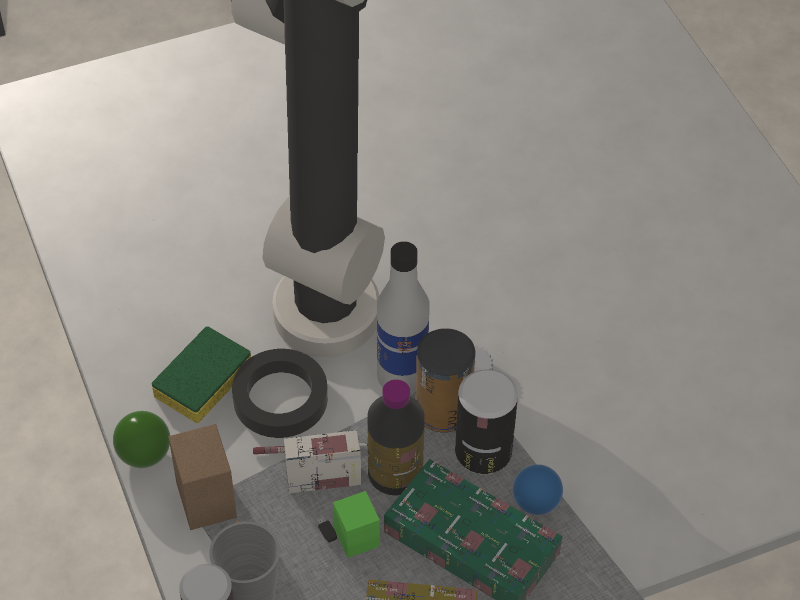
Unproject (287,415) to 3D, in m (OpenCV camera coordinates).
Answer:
(-0.131, 0.134, 2.059)

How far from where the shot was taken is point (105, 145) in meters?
2.354

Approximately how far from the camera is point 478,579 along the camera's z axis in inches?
75.88

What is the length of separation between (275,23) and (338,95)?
14.1 centimetres

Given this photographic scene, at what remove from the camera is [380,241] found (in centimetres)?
207.9

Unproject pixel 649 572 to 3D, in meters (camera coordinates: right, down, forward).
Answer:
(0.276, 0.302, 1.962)

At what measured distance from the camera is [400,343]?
2.026m

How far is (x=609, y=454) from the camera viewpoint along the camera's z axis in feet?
6.752

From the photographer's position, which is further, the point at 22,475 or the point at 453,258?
the point at 22,475

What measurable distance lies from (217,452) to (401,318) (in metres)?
0.255

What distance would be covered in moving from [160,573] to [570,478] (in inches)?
18.79

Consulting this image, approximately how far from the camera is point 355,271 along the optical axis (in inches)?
80.51

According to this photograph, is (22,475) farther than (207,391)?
Yes

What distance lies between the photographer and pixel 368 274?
2.089m

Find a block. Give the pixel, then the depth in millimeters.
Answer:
[356, 524], 1928 millimeters

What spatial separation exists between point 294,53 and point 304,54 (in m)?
0.014

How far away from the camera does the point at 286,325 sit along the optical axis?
2128 mm

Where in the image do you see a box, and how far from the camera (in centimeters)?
(323, 461), 197.6 centimeters

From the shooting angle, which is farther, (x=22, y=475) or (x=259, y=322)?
(x=22, y=475)
